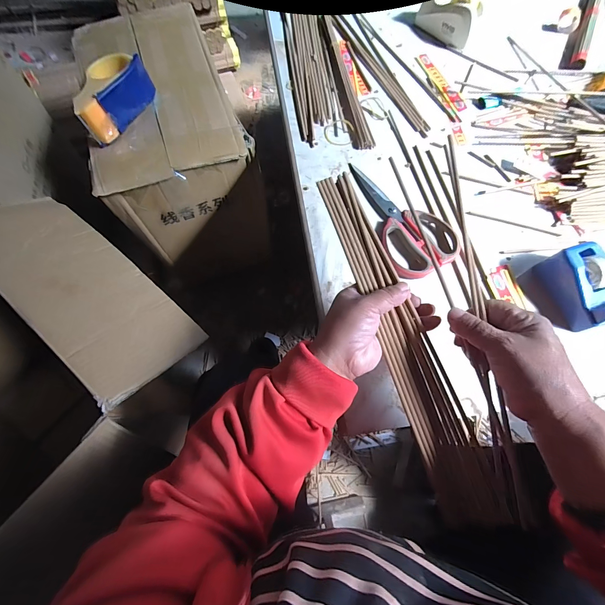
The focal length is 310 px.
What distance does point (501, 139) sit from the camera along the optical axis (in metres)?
0.509

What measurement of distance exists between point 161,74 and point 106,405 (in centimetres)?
58.7

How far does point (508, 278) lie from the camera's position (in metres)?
0.415

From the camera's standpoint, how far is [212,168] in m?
0.551

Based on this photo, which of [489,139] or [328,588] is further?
[489,139]

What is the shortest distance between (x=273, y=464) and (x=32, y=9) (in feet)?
5.938

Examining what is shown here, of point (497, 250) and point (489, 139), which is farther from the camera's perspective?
point (489, 139)

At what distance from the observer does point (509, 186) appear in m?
0.470

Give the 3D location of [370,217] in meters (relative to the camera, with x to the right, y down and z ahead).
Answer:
(0.099, -0.123, 0.452)

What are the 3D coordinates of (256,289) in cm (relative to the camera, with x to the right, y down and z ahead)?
(-12.9, -3.5, 85.1)

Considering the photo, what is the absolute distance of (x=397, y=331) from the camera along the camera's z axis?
302 millimetres

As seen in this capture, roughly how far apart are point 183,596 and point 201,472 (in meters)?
0.084

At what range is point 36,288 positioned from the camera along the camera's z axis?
40.5cm

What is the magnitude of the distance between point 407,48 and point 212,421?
70.1cm

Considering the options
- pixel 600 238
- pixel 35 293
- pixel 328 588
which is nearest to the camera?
pixel 328 588

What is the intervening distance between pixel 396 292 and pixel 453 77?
495 mm

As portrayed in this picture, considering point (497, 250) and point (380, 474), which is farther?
point (380, 474)

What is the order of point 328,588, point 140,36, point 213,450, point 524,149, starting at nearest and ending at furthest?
point 328,588 < point 213,450 < point 524,149 < point 140,36

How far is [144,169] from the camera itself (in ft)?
1.687

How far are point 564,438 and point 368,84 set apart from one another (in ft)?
1.878

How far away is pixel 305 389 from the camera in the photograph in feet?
0.869

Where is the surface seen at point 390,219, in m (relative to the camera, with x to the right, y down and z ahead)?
(0.122, -0.114, 0.434)

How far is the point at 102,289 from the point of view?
43.8 cm
